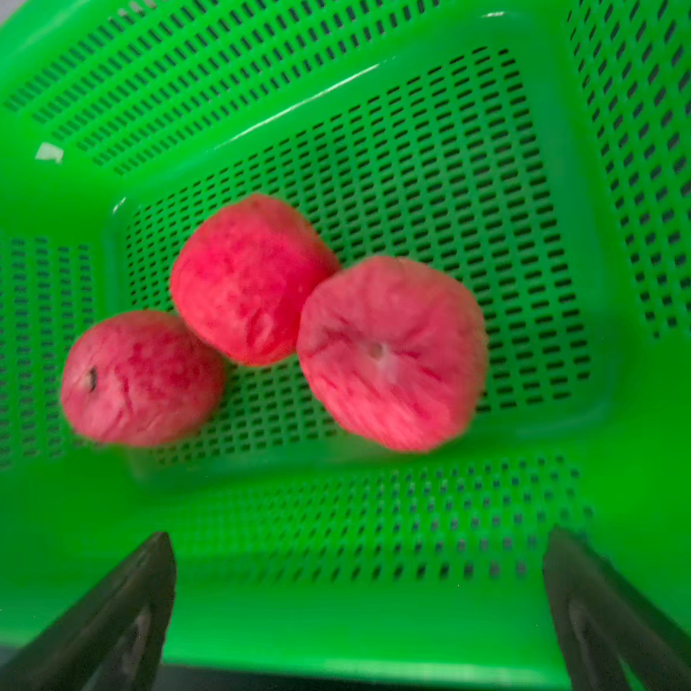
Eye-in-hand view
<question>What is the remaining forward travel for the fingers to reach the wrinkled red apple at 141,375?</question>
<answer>9.2 cm</answer>
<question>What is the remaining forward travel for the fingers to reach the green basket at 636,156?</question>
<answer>9.3 cm</answer>
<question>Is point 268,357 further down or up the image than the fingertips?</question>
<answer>up</answer>
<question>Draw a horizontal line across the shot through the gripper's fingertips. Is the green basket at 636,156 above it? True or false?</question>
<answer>true</answer>
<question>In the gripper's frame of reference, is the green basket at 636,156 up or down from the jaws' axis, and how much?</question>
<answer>up by 7.8 cm</answer>
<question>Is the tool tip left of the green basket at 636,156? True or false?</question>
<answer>true</answer>
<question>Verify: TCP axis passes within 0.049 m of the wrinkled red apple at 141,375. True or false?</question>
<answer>false</answer>
